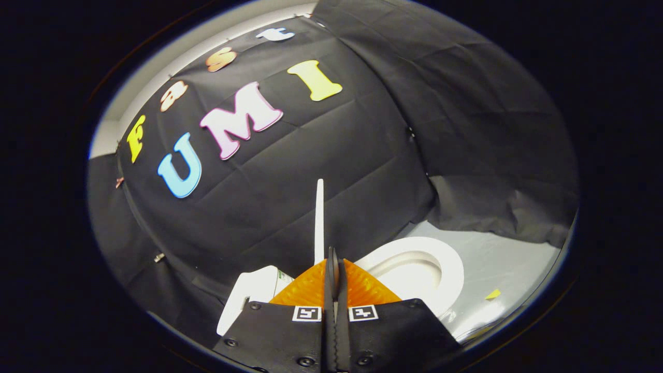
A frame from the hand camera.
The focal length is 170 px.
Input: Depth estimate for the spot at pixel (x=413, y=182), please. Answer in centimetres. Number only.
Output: 86.0
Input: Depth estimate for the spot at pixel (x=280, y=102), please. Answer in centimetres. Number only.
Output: 63.8
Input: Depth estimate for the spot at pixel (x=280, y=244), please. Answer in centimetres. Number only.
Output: 75.9
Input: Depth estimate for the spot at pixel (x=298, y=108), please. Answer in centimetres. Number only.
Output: 65.7
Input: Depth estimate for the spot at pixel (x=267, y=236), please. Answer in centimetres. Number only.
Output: 74.1
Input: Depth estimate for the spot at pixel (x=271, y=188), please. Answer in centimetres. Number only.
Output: 70.0
